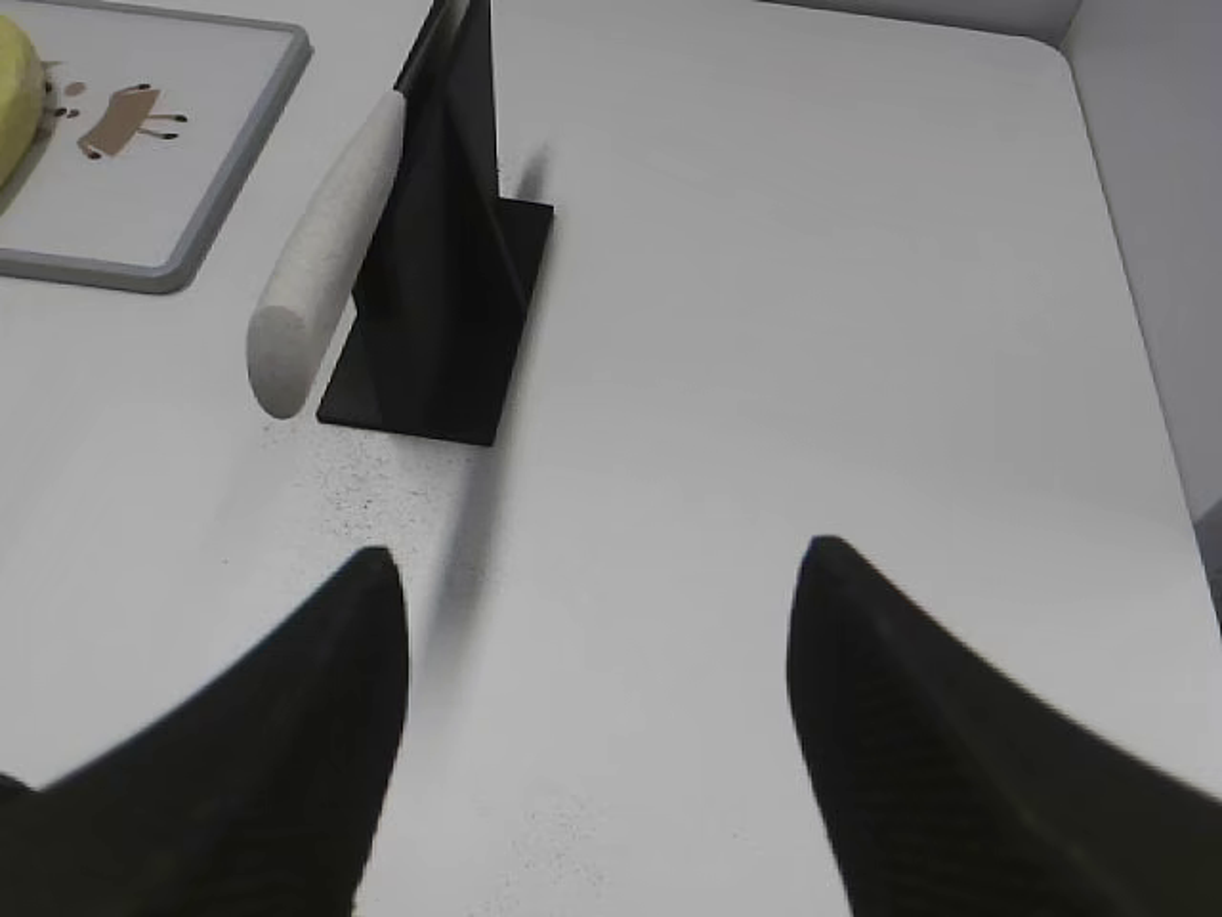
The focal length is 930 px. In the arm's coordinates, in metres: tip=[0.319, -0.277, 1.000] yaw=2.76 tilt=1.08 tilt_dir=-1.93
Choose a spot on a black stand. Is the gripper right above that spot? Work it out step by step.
Black stand: at (443, 291)
Spot straight below the gripper: below the picture
Offset right in the picture ≈ -0.071 m
Offset up in the picture ≈ 0.236 m
Picture right, in the arm's axes = (cos(yaw), sin(yaw)) = (cos(2.76), sin(2.76)) = (-0.928, 0.372)
Picture up, in the arm's axes = (-sin(yaw), cos(yaw)) = (-0.372, -0.928)
Move = offset right * picture right + offset up * picture up = -0.071 * (-0.928, 0.372) + 0.236 * (-0.372, -0.928) = (-0.022, -0.245) m
Target = tip + move = (0.319, -0.277) + (-0.022, -0.245) = (0.297, -0.522) m
Length of the move = sqrt((-0.022)^2 + (-0.245)^2) = 0.246 m
Lined up (within 0.02 m)? 0.246 >= 0.02, so no
